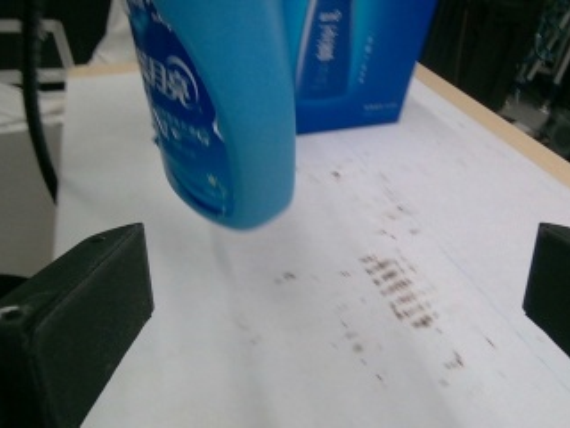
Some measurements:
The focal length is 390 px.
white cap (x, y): Not in the image
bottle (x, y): (234, 118)
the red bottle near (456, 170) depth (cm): Not in view
